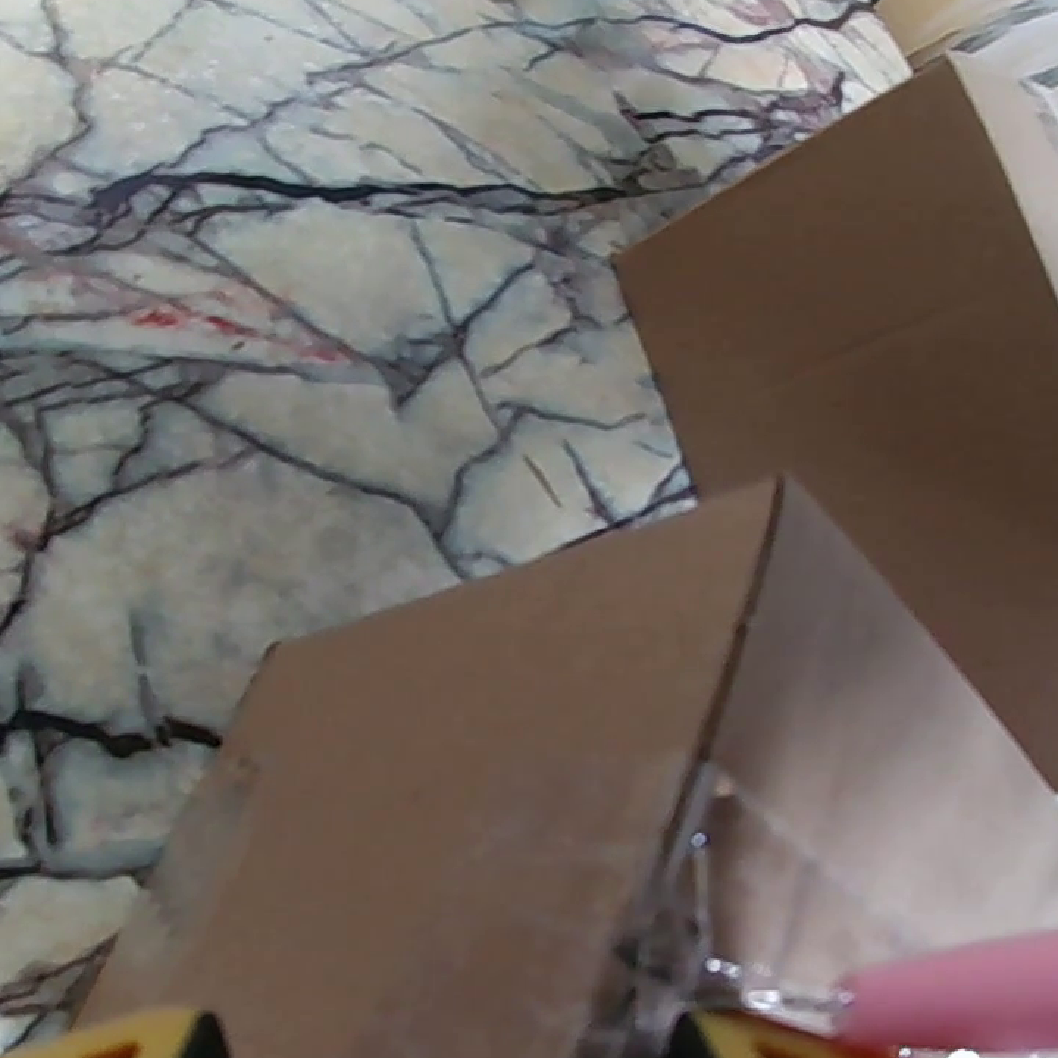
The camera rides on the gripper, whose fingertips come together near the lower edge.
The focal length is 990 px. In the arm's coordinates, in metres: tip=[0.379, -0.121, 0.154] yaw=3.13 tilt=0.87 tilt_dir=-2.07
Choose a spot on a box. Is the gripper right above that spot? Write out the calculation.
Box: at (910, 318)
Spot straight below the gripper: (96, 902)
Gap right in the picture ≈ 0.198 m
Gap up in the picture ≈ 0.162 m
Picture right, in the arm's axes = (cos(yaw), sin(yaw)) = (cos(3.13), sin(3.13)) = (-1.000, 0.012)
Picture up, in the arm's axes = (-sin(yaw), cos(yaw)) = (-0.012, -1.000)
Move = gap right · picture right + gap up · picture up = 0.198 · (-1.000, 0.012) + 0.162 · (-0.012, -1.000) = (-0.200, -0.160) m
Goal = tip + move = (0.379, -0.121) + (-0.200, -0.160) = (0.179, -0.281) m
Length of the move = √((-0.200)² + (-0.160)²) = 0.256 m
Lined up (within 0.02 m)? 0.256 ≥ 0.02, so no
